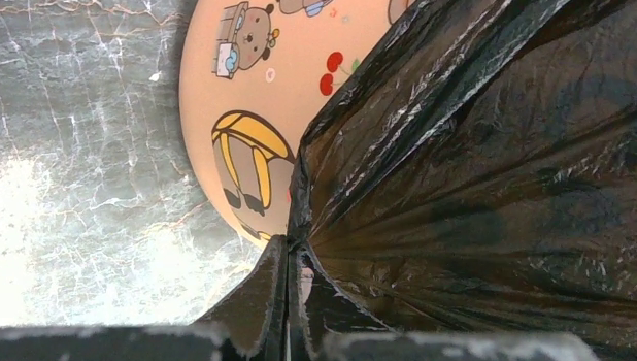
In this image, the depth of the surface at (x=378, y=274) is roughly 13 cm.
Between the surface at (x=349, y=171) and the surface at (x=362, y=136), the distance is 1 cm.
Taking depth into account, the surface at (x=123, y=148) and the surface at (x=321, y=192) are 13 cm apart.
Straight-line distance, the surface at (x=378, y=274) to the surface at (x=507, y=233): 4 cm.
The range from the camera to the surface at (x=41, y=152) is 18 cm.
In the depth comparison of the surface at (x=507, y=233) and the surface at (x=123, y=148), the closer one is the surface at (x=507, y=233).
